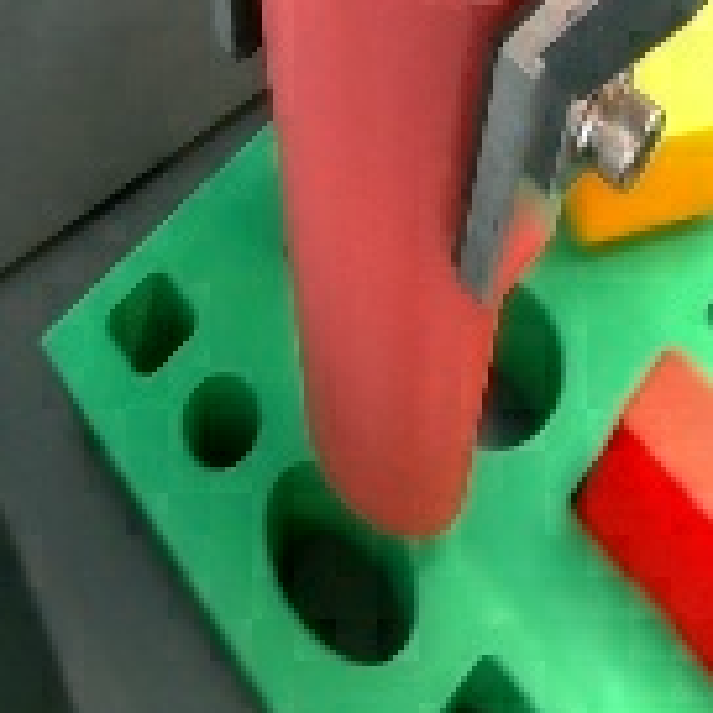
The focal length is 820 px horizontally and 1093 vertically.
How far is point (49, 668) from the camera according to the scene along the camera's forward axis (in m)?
0.286

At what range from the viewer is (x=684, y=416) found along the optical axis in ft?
0.718

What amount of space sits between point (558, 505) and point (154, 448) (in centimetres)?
13.0

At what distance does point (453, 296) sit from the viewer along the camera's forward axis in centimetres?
16.6

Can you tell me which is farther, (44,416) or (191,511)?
(44,416)

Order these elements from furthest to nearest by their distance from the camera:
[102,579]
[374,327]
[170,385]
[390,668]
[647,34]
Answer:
[102,579] > [170,385] > [390,668] > [374,327] > [647,34]

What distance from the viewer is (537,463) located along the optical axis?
26.9 centimetres

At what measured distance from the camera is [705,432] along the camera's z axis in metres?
0.218

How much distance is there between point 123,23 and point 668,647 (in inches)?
11.03

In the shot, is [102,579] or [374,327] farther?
[102,579]

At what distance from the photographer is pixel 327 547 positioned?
308 mm

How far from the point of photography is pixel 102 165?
0.358m

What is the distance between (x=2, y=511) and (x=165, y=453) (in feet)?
0.291

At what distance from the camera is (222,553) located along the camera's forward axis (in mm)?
257

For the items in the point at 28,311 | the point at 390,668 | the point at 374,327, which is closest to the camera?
the point at 374,327

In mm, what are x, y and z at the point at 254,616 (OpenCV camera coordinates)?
(-31, 58, 250)

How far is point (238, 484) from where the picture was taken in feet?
0.870

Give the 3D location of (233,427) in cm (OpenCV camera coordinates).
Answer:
(-4.6, 1.9, 30.4)

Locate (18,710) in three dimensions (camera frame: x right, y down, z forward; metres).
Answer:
(-0.106, 0.083, 0.257)

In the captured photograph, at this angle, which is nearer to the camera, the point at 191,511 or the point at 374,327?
the point at 374,327

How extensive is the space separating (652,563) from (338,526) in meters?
0.108

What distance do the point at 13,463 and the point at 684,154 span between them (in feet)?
0.852
